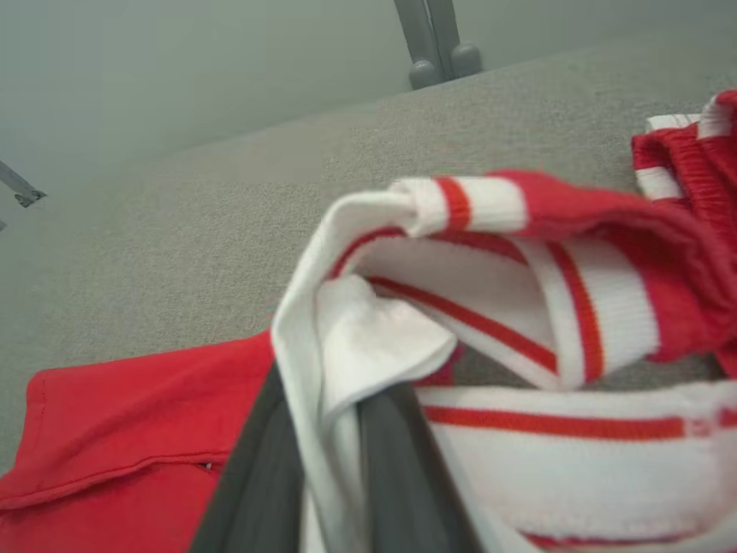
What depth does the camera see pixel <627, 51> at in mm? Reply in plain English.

The camera is 288 mm from pixel <627, 51>.

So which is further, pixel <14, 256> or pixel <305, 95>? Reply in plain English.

Pixel <305, 95> is further away.

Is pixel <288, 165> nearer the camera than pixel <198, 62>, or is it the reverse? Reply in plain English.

Should be pixel <288, 165>.

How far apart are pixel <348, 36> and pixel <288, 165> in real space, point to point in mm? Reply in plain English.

The distance is about 325 mm.

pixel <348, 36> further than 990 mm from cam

no

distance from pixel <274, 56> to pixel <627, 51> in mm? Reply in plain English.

Just about 452 mm.

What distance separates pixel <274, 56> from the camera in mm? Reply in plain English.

Its depth is about 580 mm.

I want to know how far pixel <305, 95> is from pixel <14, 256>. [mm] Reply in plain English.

I'd say 442 mm.

